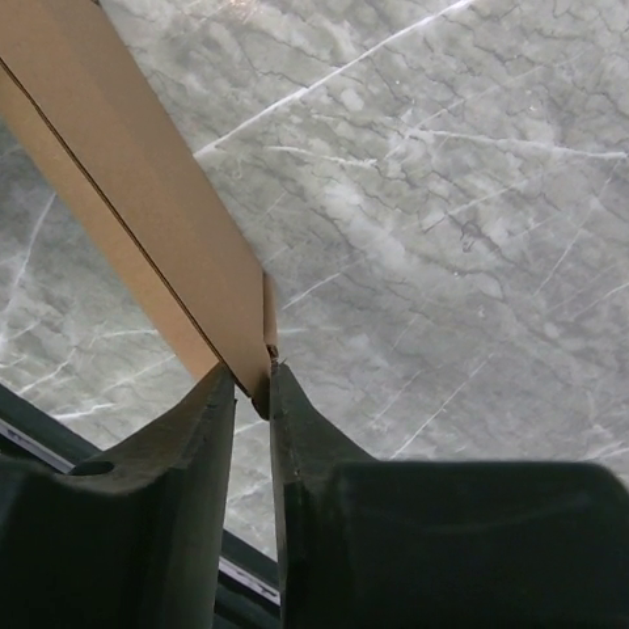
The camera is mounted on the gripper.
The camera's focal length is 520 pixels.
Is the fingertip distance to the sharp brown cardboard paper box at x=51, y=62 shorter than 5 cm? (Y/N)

N

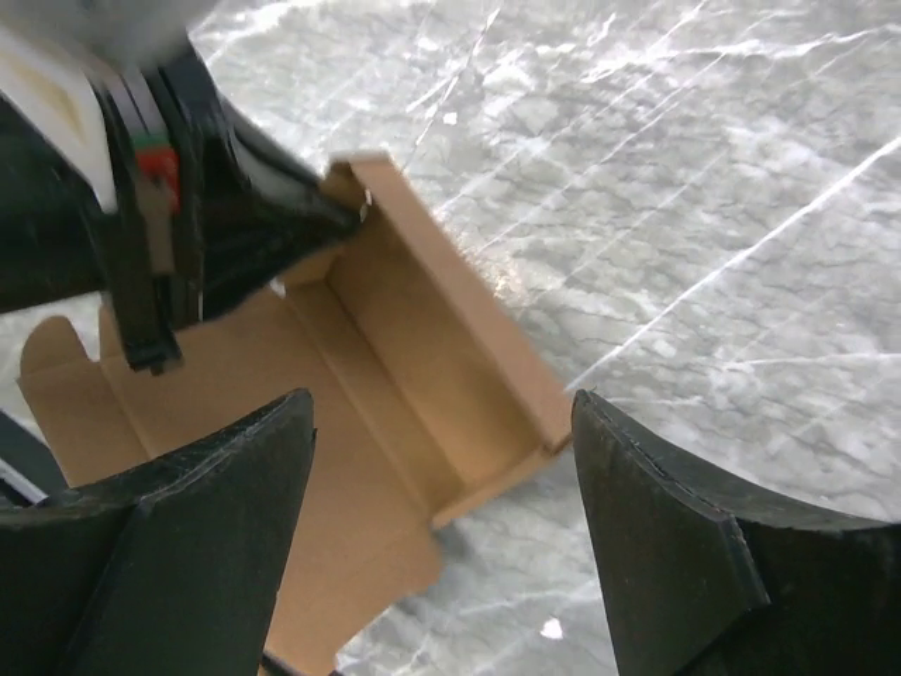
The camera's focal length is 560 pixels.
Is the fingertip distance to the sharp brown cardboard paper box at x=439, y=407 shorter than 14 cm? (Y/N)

Y

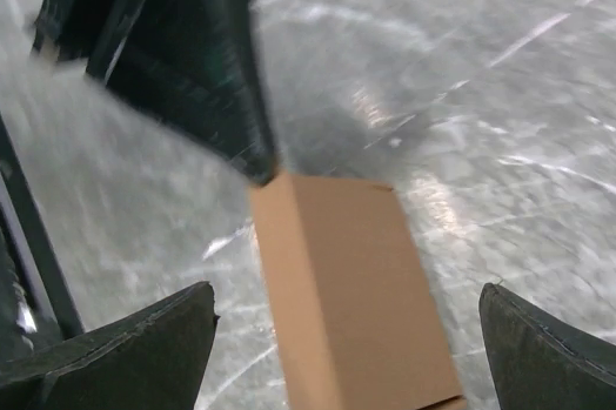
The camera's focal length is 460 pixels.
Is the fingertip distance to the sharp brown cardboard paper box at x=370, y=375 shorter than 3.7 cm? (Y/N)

N

